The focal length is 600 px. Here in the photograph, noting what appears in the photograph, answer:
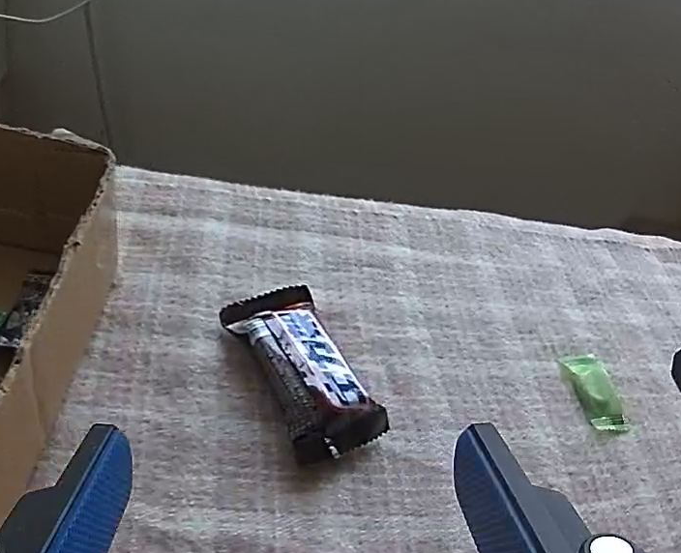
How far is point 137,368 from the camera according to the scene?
8.94 inches

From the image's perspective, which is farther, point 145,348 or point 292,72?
point 292,72

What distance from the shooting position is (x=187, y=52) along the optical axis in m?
0.651

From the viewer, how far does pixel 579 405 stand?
0.870ft

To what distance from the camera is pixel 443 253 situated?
32.7cm

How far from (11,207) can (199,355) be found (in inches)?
4.47

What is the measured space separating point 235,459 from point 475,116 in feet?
2.126

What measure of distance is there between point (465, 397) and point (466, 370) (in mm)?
16

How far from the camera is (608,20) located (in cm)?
67.9

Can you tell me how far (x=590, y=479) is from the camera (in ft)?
0.770

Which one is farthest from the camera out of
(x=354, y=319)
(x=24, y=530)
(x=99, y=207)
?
(x=354, y=319)

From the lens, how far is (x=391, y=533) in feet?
0.655

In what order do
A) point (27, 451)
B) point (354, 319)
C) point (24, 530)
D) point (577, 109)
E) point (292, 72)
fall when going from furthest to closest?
point (577, 109) → point (292, 72) → point (354, 319) → point (27, 451) → point (24, 530)

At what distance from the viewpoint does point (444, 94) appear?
2.384ft

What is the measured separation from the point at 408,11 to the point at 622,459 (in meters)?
0.567

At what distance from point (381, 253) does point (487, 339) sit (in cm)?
7.2

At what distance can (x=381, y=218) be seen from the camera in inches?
13.23

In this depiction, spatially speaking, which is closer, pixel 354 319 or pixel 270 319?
pixel 270 319

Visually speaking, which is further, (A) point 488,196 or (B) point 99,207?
(A) point 488,196

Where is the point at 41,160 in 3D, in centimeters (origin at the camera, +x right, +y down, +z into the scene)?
(-12.6, -4.9, 22.6)

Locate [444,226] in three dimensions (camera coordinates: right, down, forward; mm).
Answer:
(61, -29, 345)

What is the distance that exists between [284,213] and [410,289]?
0.080 m

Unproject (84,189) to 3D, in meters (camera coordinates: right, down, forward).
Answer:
(-0.107, -0.037, 0.232)
